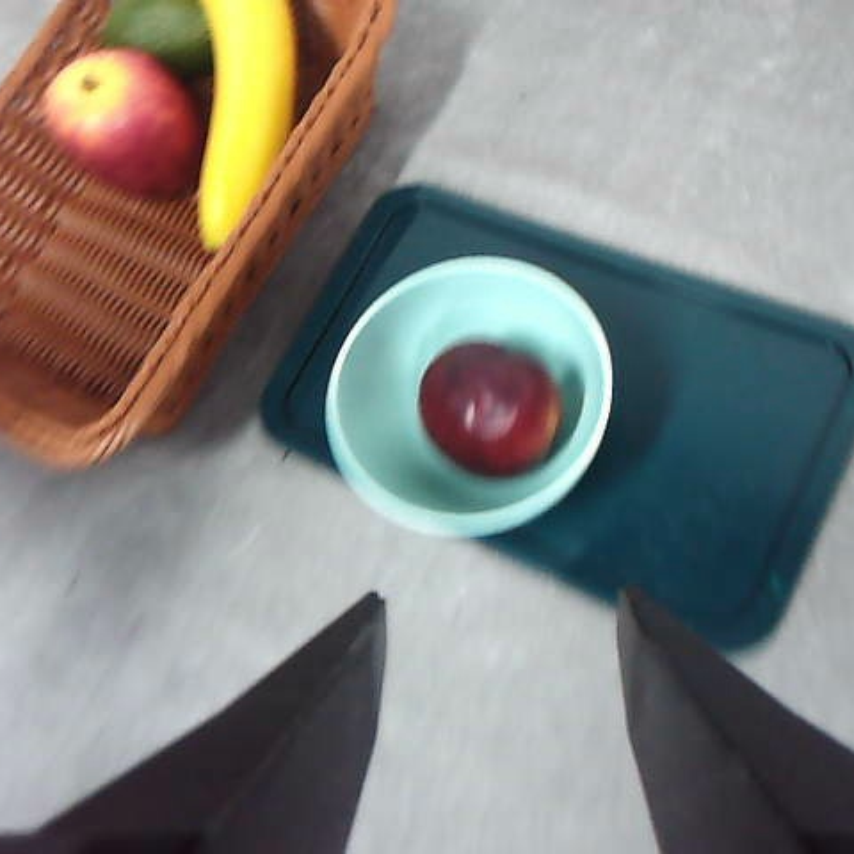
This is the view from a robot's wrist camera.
**Question:** To land on the green fruit near x=164, y=27, should the plum move up or down on screen?
**Answer:** up

**Question:** which way does the green fruit near x=164, y=27 move in the image to get to the dark tray near x=751, y=461, up or down?
**Answer:** down

**Question:** left or right: which way must the bowl near x=379, y=417 be moved to line up with the gripper?
**Answer:** right

**Question:** Would the fingers be to the right of the dark tray near x=751, y=461 in this picture? True or false?
**Answer:** false

**Question:** Down or up in the picture: which way must the bowl near x=379, y=417 go to end up at the green fruit near x=164, y=27?
**Answer:** up

**Question:** If I nudge the gripper to the left, will it move toward the green fruit near x=164, y=27? True or false?
**Answer:** true

**Question:** Toward the dark tray near x=751, y=461: must the plum shift left or right in the frame?
**Answer:** right

